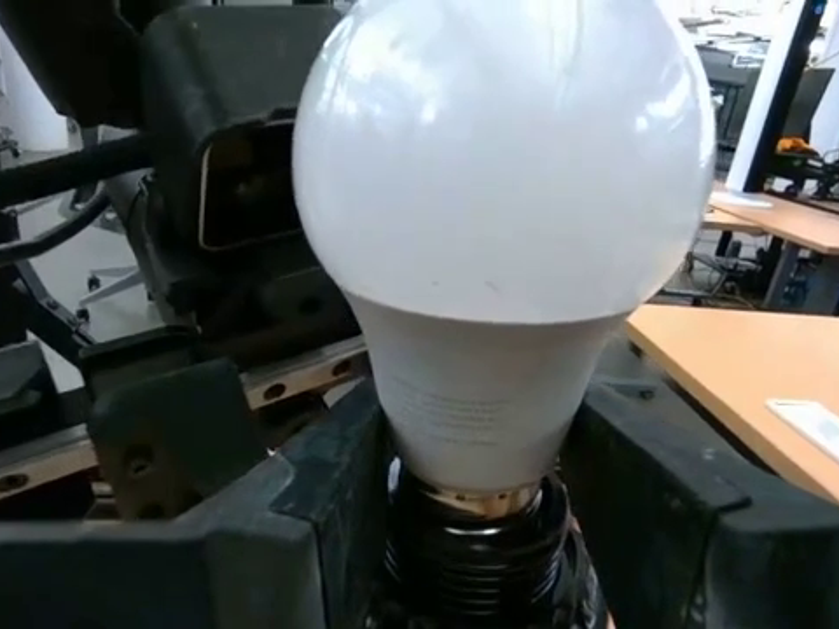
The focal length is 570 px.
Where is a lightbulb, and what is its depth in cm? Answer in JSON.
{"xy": [502, 228], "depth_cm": 6.3}
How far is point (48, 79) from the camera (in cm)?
14.0
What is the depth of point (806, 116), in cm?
321.1
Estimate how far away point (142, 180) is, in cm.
14.6
